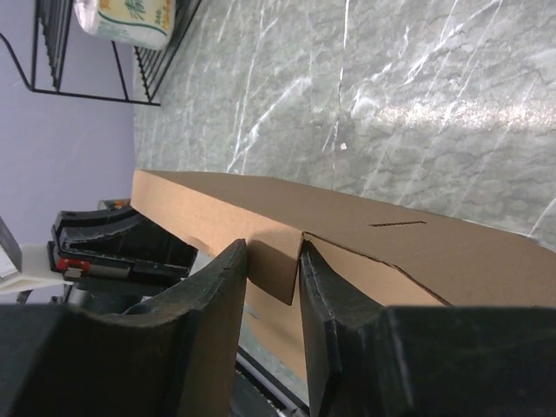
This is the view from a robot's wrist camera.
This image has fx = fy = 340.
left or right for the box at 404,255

right

